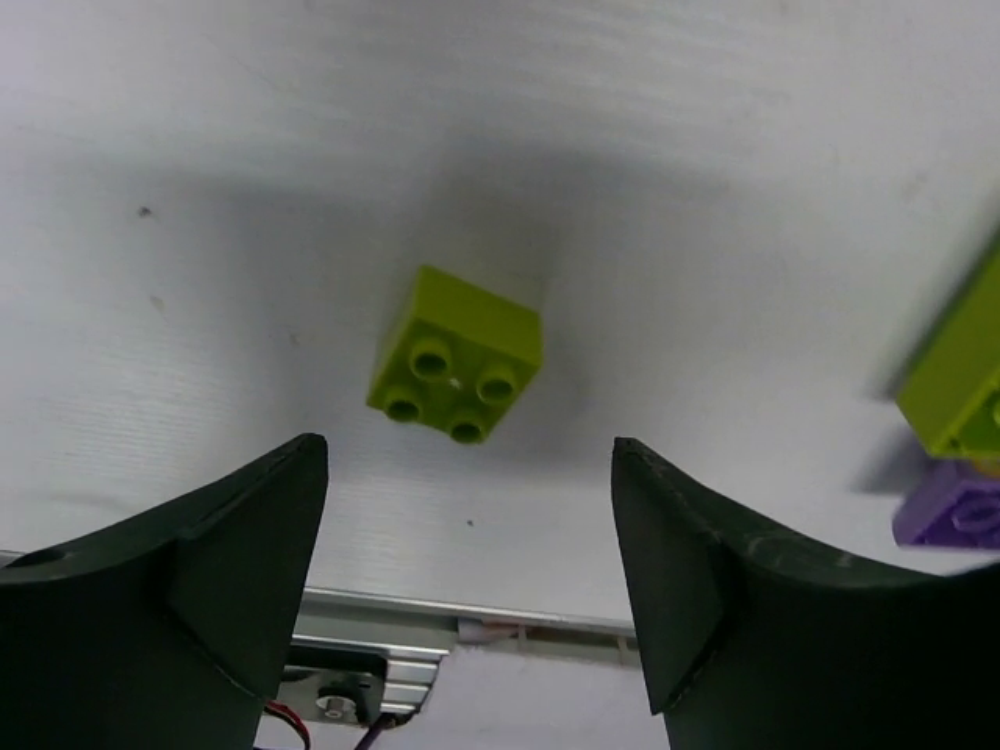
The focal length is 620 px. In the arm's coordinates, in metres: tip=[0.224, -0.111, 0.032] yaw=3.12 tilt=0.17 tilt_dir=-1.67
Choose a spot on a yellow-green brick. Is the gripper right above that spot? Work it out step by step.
Yellow-green brick: at (963, 383)
Where the gripper would land: (466, 445)
Offset right in the picture ~ 0.116 m
Offset up in the picture ~ 0.017 m
Picture right, in the arm's axes = (cos(yaw), sin(yaw)) = (cos(3.12), sin(3.12)) = (-1.000, 0.022)
Picture up, in the arm's axes = (-sin(yaw), cos(yaw)) = (-0.022, -1.000)
Move = offset right * picture right + offset up * picture up = 0.116 * (-1.000, 0.022) + 0.017 * (-0.022, -1.000) = (-0.116, -0.014) m
Target = tip + move = (0.224, -0.111) + (-0.116, -0.014) = (0.108, -0.125) m
Length of the move = sqrt((-0.116)**2 + (-0.014)**2) = 0.117 m
Lined up (within 0.02 m)? 0.117 >= 0.02, so no
